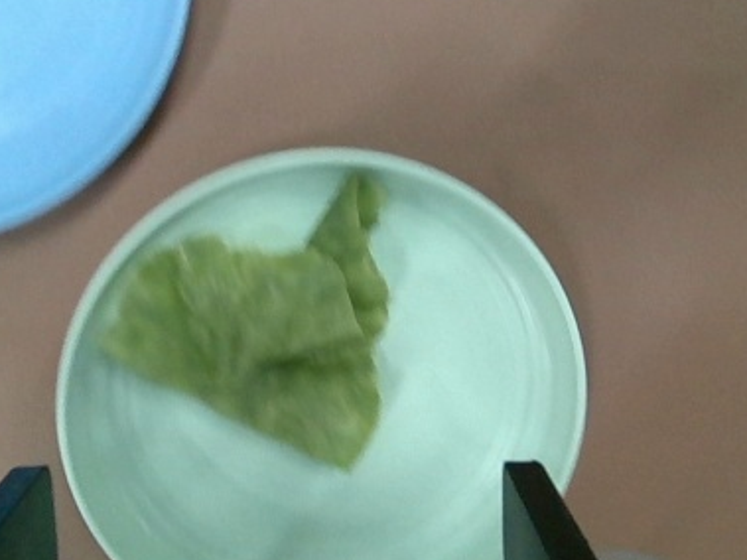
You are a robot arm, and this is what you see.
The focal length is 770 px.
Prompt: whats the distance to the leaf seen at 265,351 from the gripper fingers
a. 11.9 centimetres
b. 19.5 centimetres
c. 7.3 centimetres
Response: a

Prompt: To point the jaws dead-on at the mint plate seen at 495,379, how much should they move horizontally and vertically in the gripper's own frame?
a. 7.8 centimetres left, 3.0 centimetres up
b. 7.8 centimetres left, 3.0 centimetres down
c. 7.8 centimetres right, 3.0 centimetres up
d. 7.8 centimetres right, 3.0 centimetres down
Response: d

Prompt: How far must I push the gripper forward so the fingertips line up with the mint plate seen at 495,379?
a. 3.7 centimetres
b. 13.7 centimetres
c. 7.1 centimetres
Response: b

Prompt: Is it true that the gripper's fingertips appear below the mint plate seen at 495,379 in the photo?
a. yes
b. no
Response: a

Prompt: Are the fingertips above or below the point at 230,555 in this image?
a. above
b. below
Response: a

